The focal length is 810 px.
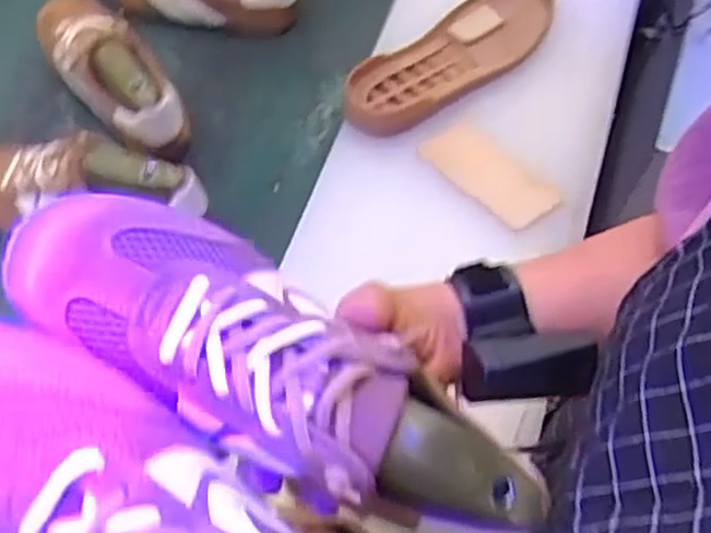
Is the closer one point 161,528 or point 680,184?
point 161,528

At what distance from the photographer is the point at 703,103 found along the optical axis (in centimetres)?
94.8

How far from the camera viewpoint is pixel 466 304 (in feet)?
1.450

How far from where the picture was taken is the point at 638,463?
0.952ft

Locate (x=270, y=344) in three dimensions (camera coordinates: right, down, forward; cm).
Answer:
(-3.5, 3.1, 32.6)

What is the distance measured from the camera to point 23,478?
26.8 cm

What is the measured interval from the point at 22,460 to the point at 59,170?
52.7 cm

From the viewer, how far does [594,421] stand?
1.066 feet

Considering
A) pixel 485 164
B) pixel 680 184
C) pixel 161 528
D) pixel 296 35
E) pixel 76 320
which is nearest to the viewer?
pixel 161 528

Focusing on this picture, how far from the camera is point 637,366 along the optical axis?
311 millimetres

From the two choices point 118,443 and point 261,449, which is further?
point 261,449

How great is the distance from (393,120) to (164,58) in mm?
308

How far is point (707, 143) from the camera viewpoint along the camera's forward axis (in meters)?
0.421

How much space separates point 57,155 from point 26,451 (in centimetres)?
55.7

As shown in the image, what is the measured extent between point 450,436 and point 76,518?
0.148 m

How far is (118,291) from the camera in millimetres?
316

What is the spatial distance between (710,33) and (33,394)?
931mm

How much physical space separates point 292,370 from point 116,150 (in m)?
0.500

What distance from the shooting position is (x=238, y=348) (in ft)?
1.062

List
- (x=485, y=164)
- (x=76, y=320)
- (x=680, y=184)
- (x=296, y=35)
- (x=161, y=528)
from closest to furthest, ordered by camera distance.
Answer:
(x=161, y=528)
(x=76, y=320)
(x=680, y=184)
(x=485, y=164)
(x=296, y=35)

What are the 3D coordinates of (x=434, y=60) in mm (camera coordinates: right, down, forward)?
(79, -209, 826)

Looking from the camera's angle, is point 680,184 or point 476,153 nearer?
point 680,184

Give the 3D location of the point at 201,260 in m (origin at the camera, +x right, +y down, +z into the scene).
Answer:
(-0.065, -0.003, 0.339)
